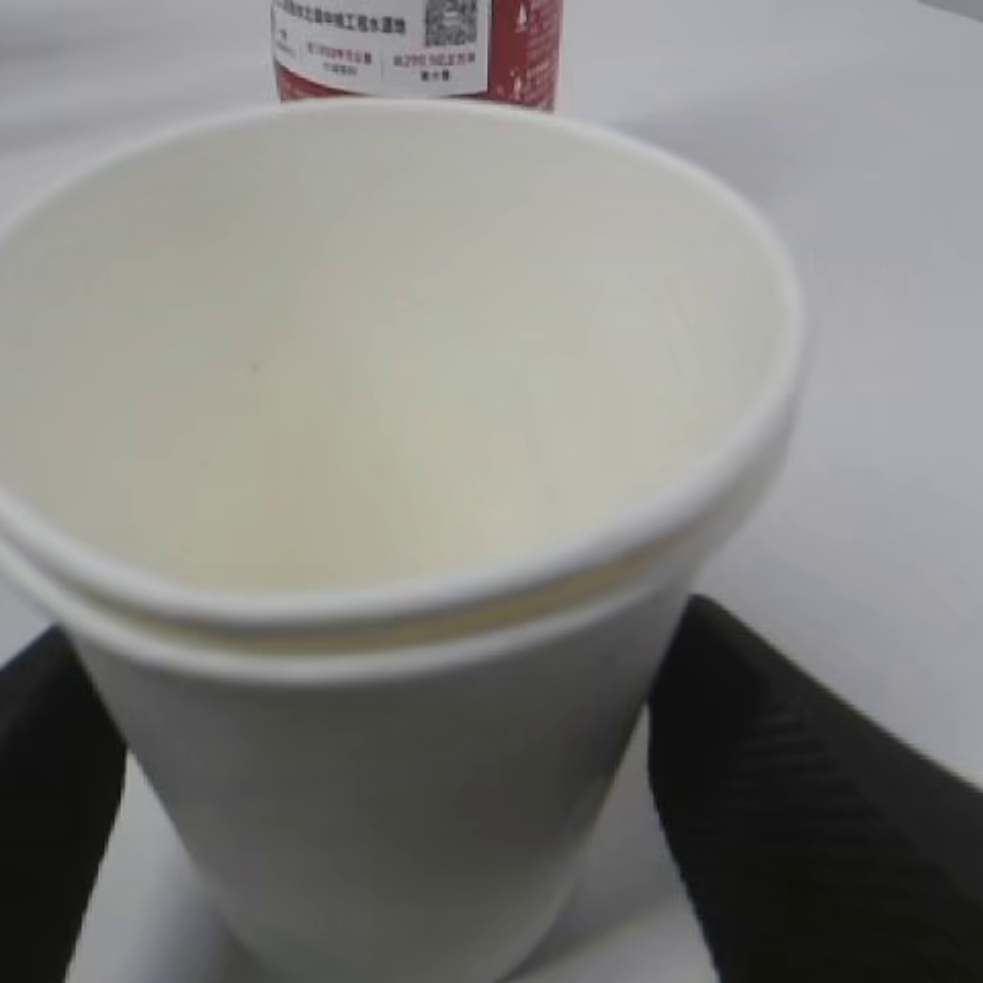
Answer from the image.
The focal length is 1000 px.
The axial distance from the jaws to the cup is 0.018 meters.
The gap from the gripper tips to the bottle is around 0.137 meters.
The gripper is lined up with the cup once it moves 0.003 meters left and 0.025 meters up.
